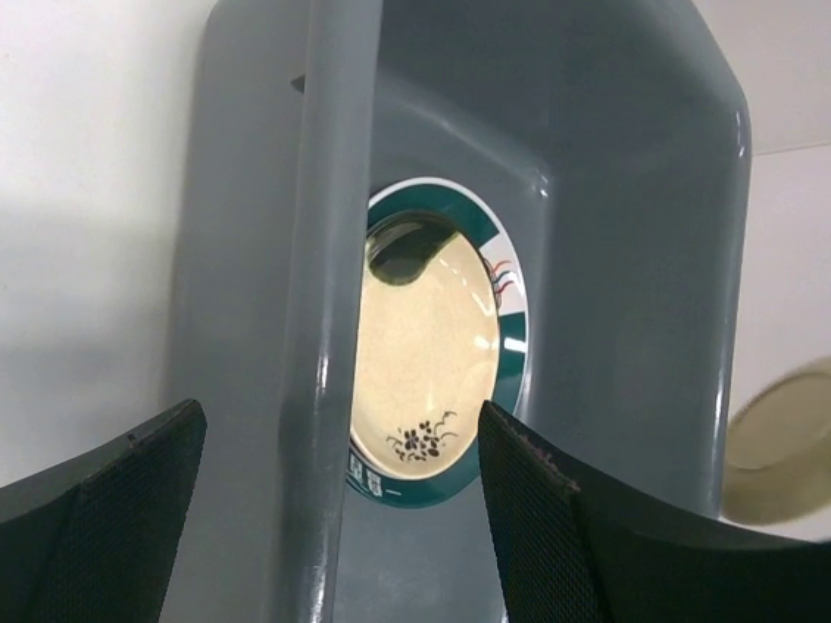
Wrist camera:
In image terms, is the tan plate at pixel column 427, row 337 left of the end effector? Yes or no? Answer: No.
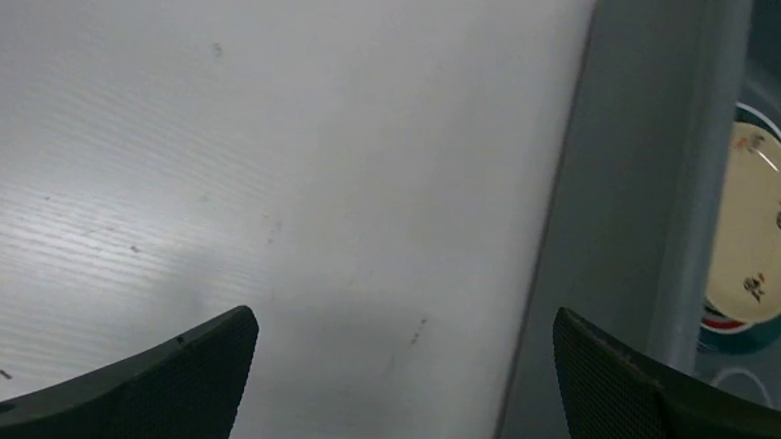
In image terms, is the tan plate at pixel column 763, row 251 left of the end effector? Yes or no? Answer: No.
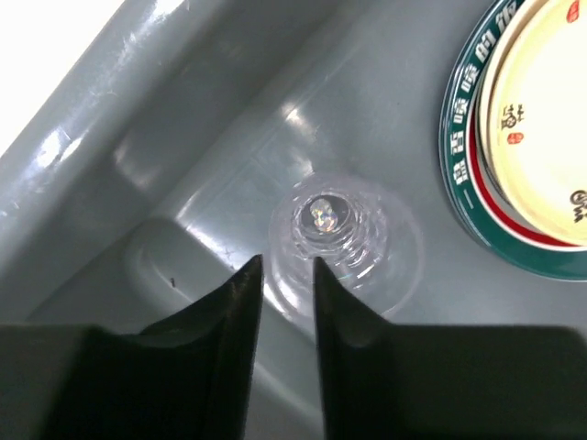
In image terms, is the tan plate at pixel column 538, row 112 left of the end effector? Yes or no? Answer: No.
